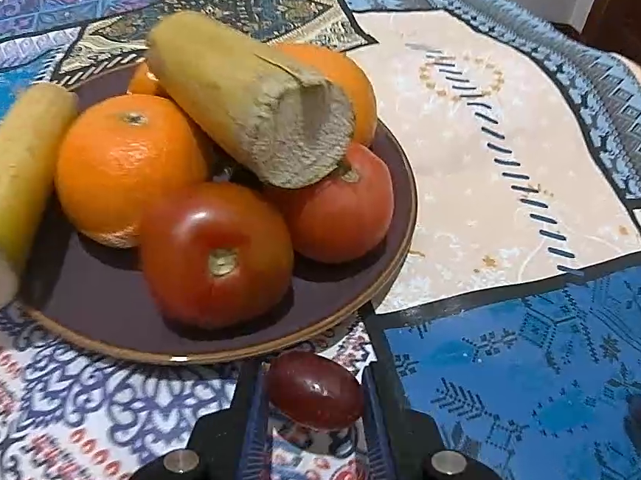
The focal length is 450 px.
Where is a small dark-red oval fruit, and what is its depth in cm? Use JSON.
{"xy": [310, 385], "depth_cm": 11.7}
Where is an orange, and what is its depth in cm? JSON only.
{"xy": [130, 150], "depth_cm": 14.6}
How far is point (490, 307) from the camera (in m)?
0.18
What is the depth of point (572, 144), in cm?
23.7
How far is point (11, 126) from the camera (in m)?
0.14
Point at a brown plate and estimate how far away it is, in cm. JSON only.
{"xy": [85, 289], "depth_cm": 15.2}
